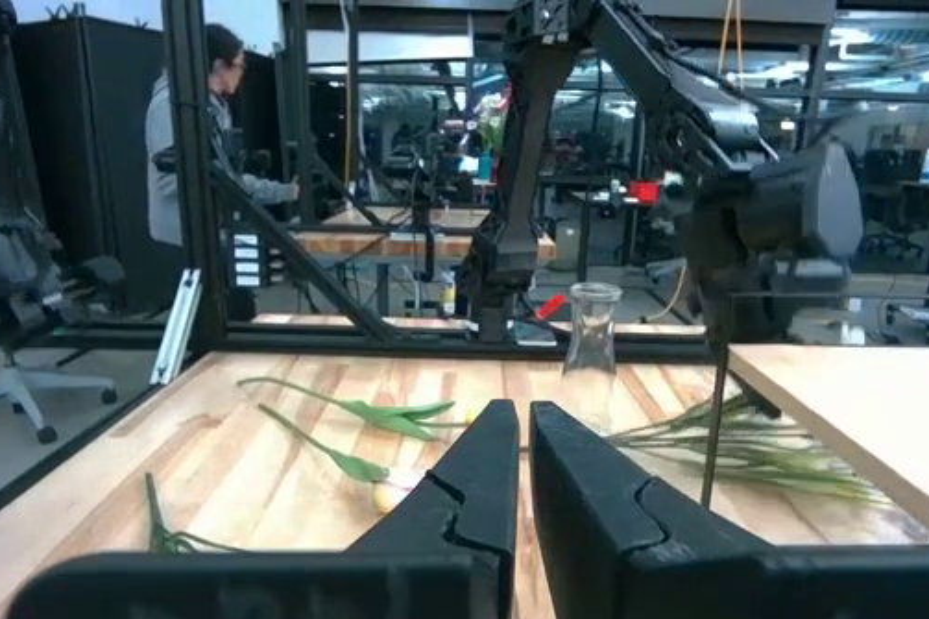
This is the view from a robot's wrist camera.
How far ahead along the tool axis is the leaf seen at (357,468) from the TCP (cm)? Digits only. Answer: 31.9
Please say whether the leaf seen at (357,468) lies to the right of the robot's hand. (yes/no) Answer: No
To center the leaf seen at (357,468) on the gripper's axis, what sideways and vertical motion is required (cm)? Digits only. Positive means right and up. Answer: [-11.0, -22.1]
